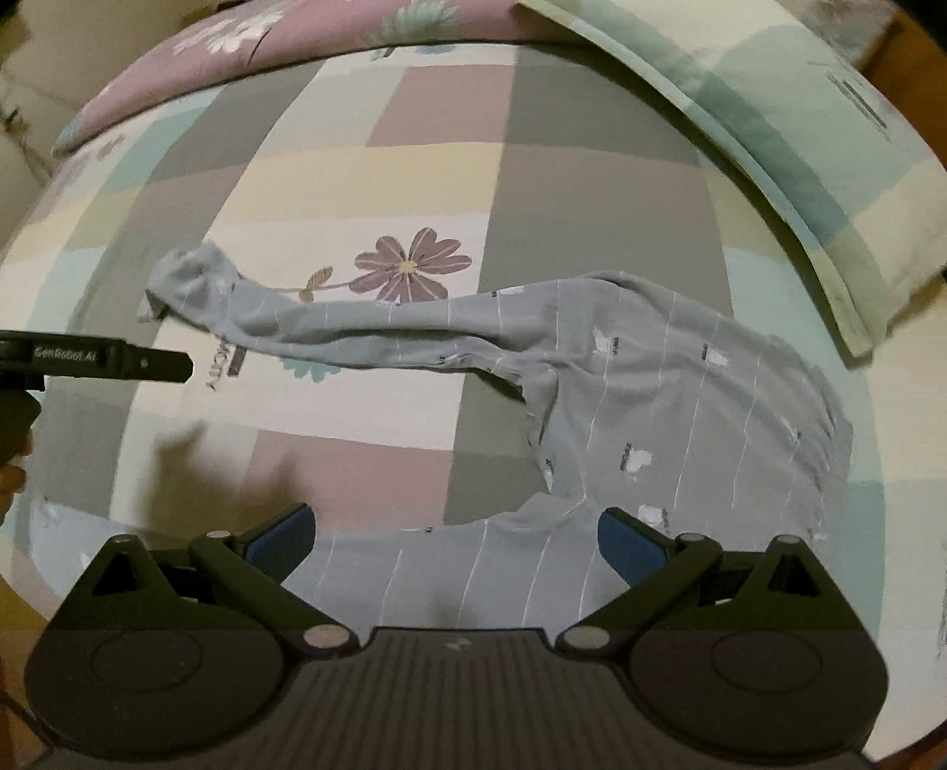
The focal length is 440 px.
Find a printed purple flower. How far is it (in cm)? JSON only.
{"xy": [396, 273], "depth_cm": 38.6}
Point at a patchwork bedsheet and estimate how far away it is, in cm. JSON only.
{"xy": [540, 161], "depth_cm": 42.5}
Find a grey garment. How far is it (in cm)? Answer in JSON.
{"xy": [675, 415], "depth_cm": 31.0}
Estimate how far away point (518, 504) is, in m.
0.30
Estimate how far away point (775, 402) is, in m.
0.30
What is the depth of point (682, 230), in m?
0.38
